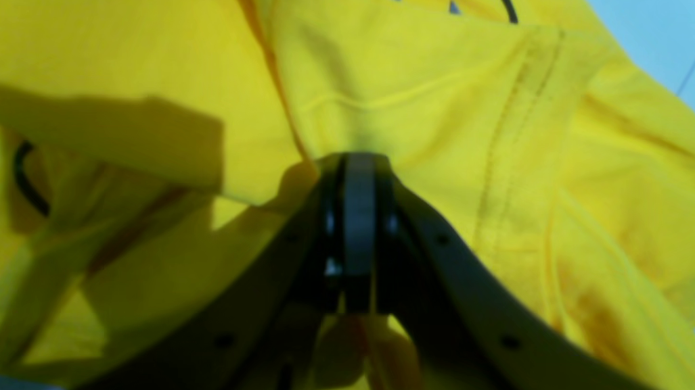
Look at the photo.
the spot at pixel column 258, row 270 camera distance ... 7.4 centimeters
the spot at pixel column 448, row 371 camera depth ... 6.8 centimeters
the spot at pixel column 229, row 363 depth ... 5.3 centimeters
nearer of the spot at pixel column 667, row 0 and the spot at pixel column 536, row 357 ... The spot at pixel column 536, row 357
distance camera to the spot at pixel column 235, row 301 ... 6.6 centimeters
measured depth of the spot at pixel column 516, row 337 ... 5.6 centimeters
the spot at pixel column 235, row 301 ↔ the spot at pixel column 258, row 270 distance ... 0.9 centimeters
